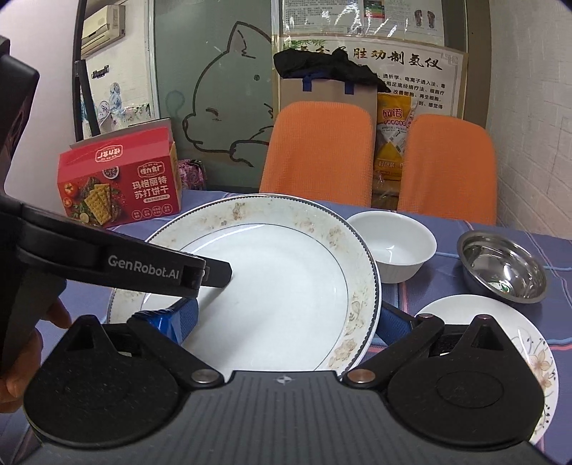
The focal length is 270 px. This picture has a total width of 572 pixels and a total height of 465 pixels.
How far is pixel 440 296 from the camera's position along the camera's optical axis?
267 millimetres

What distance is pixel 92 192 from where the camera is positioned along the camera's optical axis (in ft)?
1.21

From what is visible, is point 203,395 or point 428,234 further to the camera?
point 428,234

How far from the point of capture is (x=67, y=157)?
343 mm

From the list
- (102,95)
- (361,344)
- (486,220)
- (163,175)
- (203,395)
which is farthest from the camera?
(102,95)

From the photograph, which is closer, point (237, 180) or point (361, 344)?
point (361, 344)

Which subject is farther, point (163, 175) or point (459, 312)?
point (163, 175)

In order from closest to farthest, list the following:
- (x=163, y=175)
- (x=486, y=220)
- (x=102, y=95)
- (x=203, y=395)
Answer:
(x=203, y=395)
(x=163, y=175)
(x=486, y=220)
(x=102, y=95)

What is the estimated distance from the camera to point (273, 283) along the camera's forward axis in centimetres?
15.7

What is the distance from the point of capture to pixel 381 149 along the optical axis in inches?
42.66

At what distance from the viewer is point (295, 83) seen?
1003 millimetres

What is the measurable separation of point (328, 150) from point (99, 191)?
0.66 meters

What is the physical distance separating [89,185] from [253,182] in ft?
4.09

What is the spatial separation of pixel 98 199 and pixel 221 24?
51.41 inches

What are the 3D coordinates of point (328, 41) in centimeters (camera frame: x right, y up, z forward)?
(19.5, 91.0, 101.4)

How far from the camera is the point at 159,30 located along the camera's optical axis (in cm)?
116.6

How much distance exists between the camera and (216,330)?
0.13 metres

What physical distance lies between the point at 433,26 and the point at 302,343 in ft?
4.54

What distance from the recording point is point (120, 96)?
1.48m

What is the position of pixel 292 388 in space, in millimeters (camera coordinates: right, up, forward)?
(1, -34, 52)

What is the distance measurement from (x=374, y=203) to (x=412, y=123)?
369 mm

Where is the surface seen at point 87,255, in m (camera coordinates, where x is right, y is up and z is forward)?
(-0.070, -0.007, 0.074)
